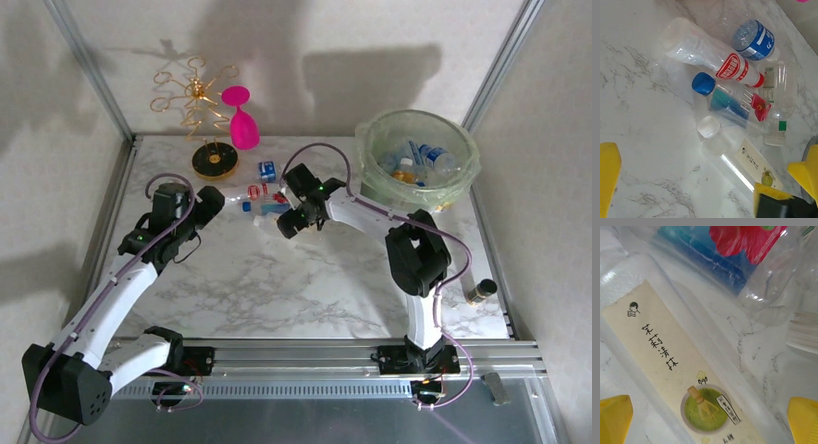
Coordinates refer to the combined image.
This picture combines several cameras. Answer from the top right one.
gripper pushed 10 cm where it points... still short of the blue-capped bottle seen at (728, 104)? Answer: yes
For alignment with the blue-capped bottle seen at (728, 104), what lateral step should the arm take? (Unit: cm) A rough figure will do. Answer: right: 2
